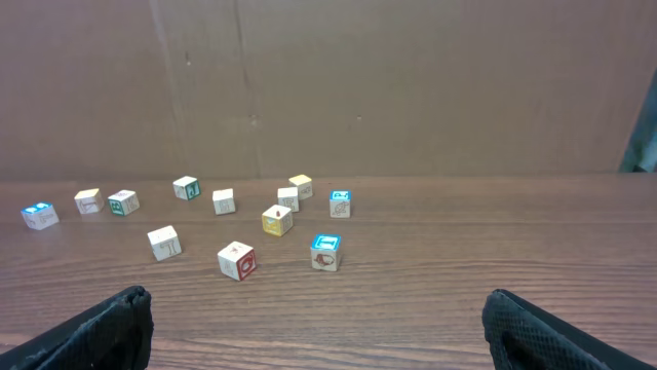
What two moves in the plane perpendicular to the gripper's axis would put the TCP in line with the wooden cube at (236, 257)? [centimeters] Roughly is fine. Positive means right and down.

[-10, 16]

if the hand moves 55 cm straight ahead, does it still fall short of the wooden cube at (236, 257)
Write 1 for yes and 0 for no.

0

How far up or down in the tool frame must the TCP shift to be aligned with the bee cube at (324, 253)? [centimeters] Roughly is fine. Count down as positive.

16

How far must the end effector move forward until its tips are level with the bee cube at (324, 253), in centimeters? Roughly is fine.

24

